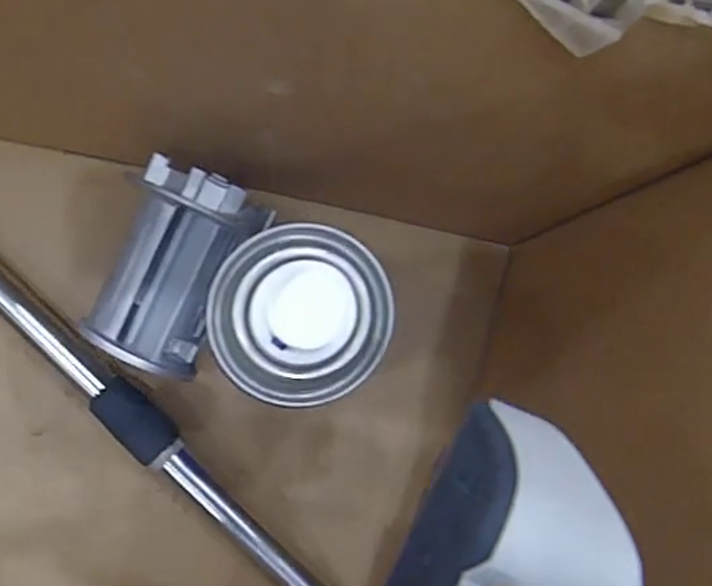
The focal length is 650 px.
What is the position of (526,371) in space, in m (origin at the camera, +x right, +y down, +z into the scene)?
(0.051, 0.027, 0.226)

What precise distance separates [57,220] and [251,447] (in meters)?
0.12

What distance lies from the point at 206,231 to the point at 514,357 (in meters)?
0.11

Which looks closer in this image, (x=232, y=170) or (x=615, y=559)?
(x=615, y=559)

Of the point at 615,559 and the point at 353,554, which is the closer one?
the point at 615,559

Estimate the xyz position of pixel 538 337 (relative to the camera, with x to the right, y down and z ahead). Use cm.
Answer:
(5.4, 1.6, 22.4)

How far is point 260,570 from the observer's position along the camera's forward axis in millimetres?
243

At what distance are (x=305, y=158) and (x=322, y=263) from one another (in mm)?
65

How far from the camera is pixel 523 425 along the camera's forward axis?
0.349 feet

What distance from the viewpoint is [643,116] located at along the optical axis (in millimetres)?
153

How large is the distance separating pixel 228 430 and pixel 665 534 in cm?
14.9

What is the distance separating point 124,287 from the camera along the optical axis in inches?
8.16

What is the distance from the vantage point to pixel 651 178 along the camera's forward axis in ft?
0.60

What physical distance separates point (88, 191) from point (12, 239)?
0.04m

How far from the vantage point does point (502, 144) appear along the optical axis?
0.18 m

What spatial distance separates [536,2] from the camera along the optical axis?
117 millimetres

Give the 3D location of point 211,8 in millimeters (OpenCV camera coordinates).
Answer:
(-28, -55, 132)

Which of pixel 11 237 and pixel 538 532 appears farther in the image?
pixel 11 237

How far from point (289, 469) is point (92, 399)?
0.263 feet

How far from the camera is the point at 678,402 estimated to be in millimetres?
152

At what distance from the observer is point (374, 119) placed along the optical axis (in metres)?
0.17
